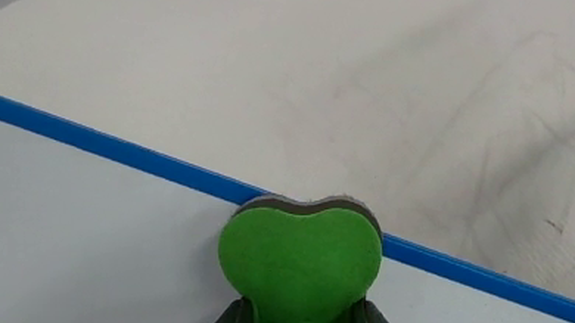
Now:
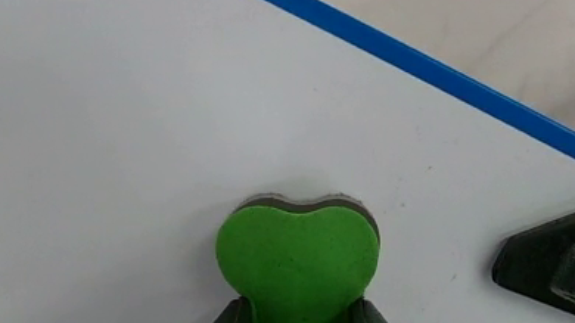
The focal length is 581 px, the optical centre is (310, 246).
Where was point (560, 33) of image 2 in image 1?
[514, 94]
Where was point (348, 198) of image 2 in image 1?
moved
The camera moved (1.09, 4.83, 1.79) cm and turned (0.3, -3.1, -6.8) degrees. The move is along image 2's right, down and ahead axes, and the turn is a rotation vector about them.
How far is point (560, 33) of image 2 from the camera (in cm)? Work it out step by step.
In image 1: (514, 94)
Lens distortion: small
Corrected for the turn = (514, 94) rotated by (-0.3, 3.1, 6.8) degrees = (567, 122)
Shift in y = 122 - 33 = 89 px
Pixels from centre = 122 - 246 = -124 px
Depth = (focal length · move down - pixels from centre · move ahead) / shift = (581 · 4.83 - (-124) · 1.79) / 89 = (2806.23 - (-221.96)) / 89 = 3028.19 / 89 = 34.0 cm
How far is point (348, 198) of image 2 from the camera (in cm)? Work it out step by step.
In image 1: it moved, so can't triangulate
Estimated depth ≈ 14.3 cm
